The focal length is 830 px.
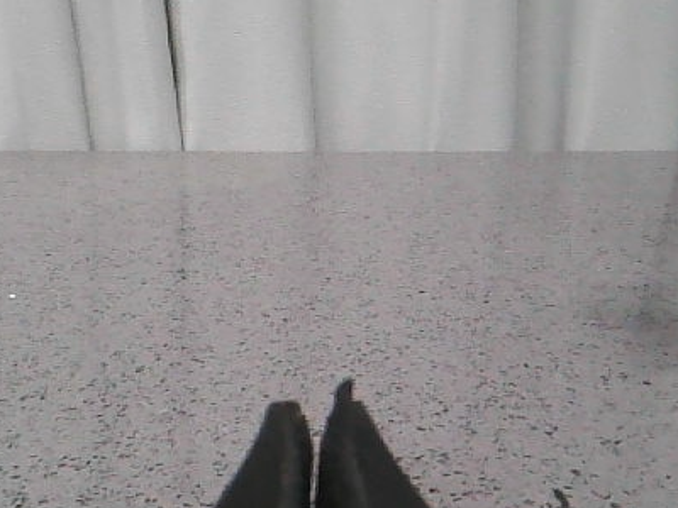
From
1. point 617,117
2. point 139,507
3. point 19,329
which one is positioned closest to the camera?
point 139,507

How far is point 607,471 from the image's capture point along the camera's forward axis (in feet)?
0.932

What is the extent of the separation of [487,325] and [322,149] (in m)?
0.345

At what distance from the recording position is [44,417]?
0.310 meters

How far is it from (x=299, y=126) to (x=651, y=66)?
0.278 metres

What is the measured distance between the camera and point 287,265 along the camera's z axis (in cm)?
44.7

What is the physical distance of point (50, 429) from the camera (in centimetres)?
30.4

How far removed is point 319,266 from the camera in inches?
17.53

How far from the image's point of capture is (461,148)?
0.670m

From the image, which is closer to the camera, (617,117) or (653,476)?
(653,476)

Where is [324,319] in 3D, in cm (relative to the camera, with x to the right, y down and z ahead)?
(-0.7, 3.0, 38.6)

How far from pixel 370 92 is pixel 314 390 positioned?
39.6cm

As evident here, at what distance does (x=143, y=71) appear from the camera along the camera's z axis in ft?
2.082

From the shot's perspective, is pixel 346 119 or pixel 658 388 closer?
pixel 658 388

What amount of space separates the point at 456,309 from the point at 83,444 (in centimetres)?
18.3

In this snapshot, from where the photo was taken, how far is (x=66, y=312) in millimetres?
390

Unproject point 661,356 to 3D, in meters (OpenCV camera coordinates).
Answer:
(0.135, 0.043, 0.358)

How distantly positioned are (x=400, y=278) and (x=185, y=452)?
0.571ft

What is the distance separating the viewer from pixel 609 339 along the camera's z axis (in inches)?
14.58

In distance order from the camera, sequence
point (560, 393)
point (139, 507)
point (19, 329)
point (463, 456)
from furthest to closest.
point (19, 329), point (560, 393), point (463, 456), point (139, 507)

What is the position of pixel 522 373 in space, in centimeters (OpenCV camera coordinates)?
(7.4, 4.8, 34.2)

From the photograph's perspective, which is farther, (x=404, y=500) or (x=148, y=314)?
(x=148, y=314)
